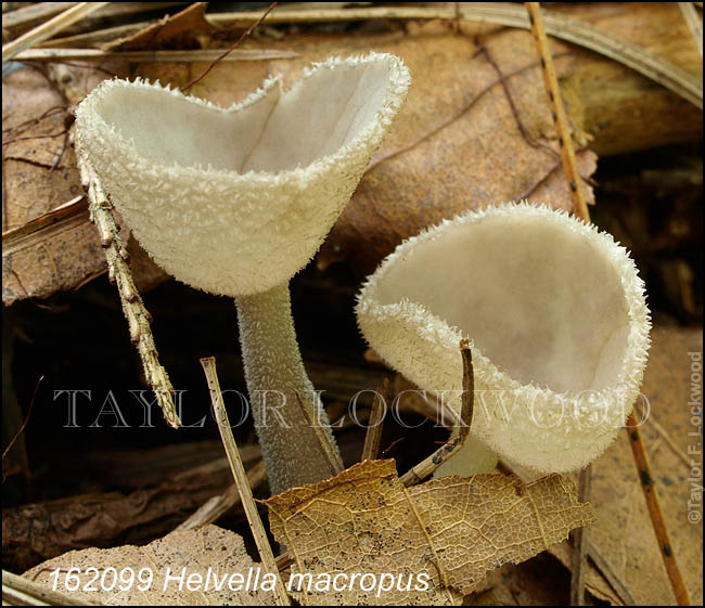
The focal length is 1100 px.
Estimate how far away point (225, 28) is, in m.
0.12
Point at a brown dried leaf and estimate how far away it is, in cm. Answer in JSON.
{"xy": [419, 529], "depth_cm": 8.7}
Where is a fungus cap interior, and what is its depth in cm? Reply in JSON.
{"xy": [254, 124], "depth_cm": 10.4}
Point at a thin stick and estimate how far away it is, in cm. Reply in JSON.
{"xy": [154, 55], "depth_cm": 11.2}
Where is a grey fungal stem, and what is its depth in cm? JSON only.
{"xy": [281, 390], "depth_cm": 10.0}
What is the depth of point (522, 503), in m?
0.09
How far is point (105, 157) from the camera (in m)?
0.08
